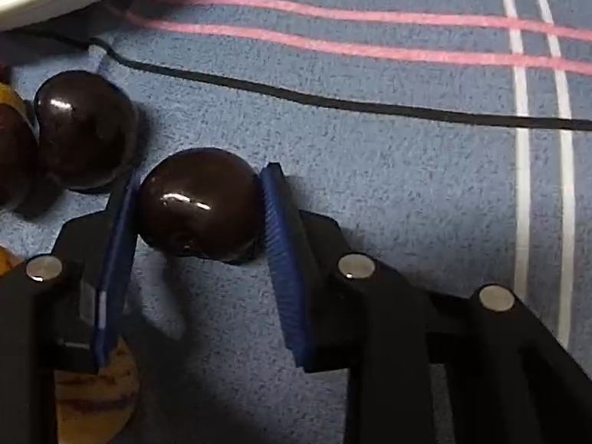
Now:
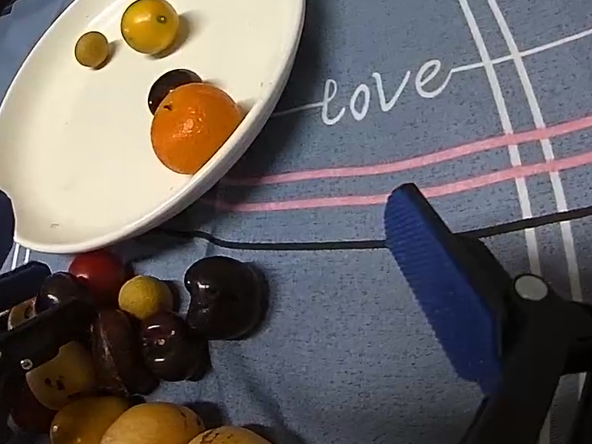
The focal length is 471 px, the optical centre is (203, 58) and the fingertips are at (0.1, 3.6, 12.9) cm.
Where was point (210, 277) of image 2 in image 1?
[75, 95]
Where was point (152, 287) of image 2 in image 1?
out of view
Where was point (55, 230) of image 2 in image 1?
out of view
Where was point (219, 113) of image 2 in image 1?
out of view
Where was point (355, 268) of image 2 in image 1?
[289, 126]
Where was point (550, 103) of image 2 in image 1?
[561, 5]
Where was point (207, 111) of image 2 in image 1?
out of view
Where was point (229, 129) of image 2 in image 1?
out of view
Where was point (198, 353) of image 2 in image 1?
[34, 185]
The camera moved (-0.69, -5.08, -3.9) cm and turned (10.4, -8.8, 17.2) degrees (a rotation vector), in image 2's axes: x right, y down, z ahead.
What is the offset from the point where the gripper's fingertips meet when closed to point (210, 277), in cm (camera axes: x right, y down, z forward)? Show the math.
Same point in image 1: (75, 95)
Lens distortion: too large to triangulate
Depth: about 17.3 cm
Right of the camera: about 0.3 cm
Down from the camera: about 8.7 cm
From the fingertips = (right, down, depth) - fingertips = (0.3, 8.7, 17.3) - (0.1, 3.6, 12.9) = (0.2, 5.1, 4.4) cm
Between the fingers? no
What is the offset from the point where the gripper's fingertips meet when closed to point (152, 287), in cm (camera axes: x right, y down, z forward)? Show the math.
Same point in image 1: out of view, so can't triangulate
Depth: about 19.1 cm
Right of the camera: about -2.2 cm
Down from the camera: about 10.2 cm
From the fingertips = (right, down, depth) - fingertips = (-2.2, 10.2, 19.1) - (0.1, 3.6, 12.9) = (-2.3, 6.6, 6.2) cm
Between the fingers? no
